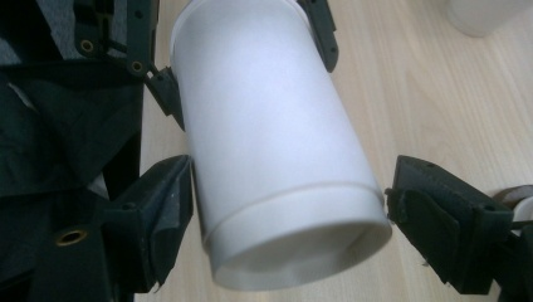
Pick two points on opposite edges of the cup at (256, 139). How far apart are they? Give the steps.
Real size ≈ 5.4 cm
Edges: (191, 155), (348, 118)
Size in the image = √((348 - 191)² + (155 - 118)²) = 161 px
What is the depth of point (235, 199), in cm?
7.5
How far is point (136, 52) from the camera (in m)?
0.129
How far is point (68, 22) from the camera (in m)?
0.964
